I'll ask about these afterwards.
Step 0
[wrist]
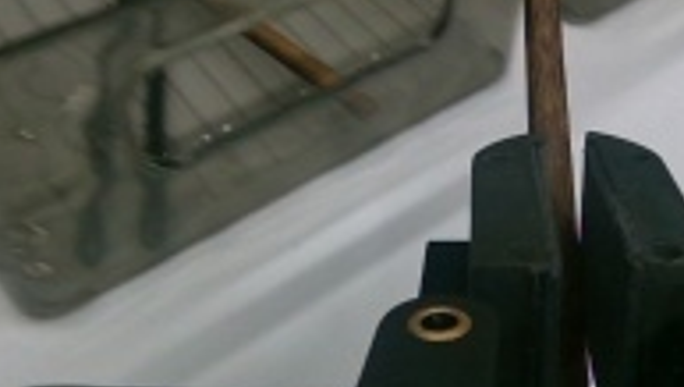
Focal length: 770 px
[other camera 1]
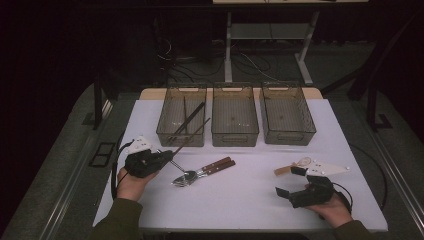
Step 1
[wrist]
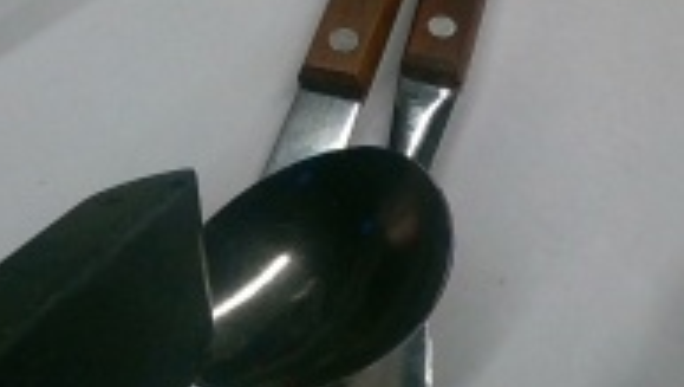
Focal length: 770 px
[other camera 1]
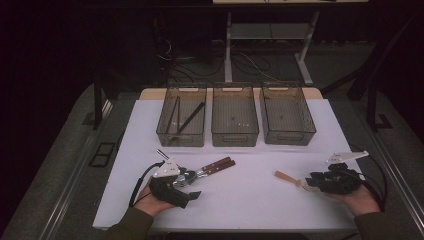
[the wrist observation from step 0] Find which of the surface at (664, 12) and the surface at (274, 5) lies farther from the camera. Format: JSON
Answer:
{"answer": "surface at (664, 12)"}
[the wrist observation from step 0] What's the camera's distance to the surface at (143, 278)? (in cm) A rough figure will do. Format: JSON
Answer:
{"answer_cm": 20}
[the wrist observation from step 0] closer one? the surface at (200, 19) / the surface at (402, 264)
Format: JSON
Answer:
{"answer": "surface at (200, 19)"}
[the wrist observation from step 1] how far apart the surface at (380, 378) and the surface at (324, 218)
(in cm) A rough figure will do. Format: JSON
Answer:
{"answer_cm": 3}
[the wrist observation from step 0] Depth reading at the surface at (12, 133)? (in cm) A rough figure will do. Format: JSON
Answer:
{"answer_cm": 15}
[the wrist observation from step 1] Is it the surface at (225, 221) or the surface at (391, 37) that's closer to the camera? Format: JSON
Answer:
{"answer": "surface at (225, 221)"}
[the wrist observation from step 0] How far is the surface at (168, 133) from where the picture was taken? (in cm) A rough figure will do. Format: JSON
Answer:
{"answer_cm": 23}
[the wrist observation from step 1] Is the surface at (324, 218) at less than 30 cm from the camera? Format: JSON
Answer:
{"answer": true}
